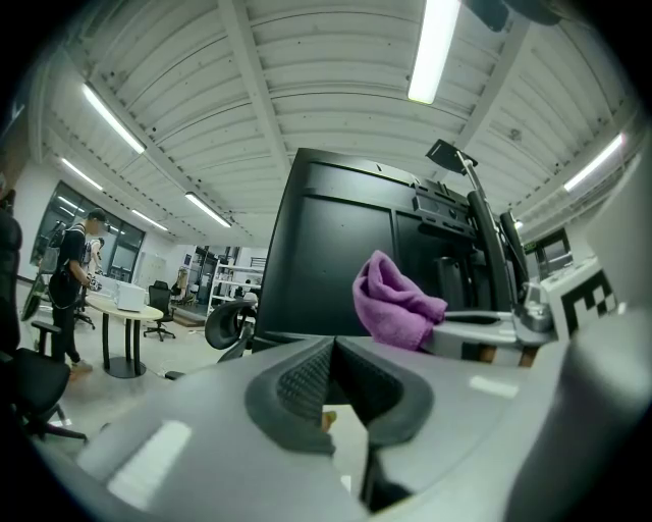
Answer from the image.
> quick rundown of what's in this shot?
A wrist-level view of a bright workspace with dark gripper fingers up front, a purple cloth by the back of a big black monitor, and a person standing near a round table on the left.
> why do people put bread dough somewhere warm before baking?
Warmth helps the yeast work faster so the dough rises.
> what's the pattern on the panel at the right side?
It has a black and white checkered pattern.
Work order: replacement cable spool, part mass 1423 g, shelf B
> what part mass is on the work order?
The part mass listed is 1423 g.
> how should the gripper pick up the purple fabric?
Pinch a loose fold and lift gently
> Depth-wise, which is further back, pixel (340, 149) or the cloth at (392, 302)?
That's pixel (340, 149).
